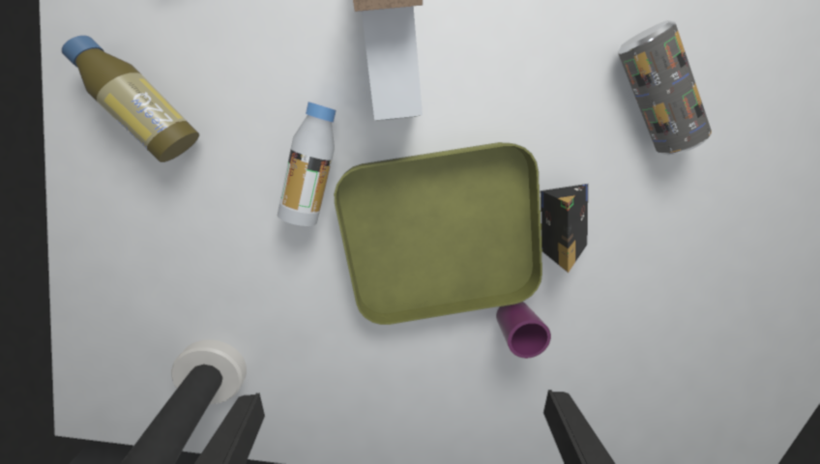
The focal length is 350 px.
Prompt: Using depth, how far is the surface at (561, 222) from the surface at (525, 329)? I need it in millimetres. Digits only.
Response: 168

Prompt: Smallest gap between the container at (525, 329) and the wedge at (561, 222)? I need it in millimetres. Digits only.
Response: 70

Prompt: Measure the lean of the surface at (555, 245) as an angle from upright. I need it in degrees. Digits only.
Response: 0

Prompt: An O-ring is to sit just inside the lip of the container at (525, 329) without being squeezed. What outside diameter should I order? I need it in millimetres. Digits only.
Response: 46

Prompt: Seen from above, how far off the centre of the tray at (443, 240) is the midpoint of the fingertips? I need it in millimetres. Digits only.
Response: 82

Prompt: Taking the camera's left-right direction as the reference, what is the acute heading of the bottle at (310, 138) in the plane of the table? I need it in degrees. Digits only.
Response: 73

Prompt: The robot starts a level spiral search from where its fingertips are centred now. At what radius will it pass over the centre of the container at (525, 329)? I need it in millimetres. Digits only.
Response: 241

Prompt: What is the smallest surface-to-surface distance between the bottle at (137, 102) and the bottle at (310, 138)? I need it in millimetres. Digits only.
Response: 97

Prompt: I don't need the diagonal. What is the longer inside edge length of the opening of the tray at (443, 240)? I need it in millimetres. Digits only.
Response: 233

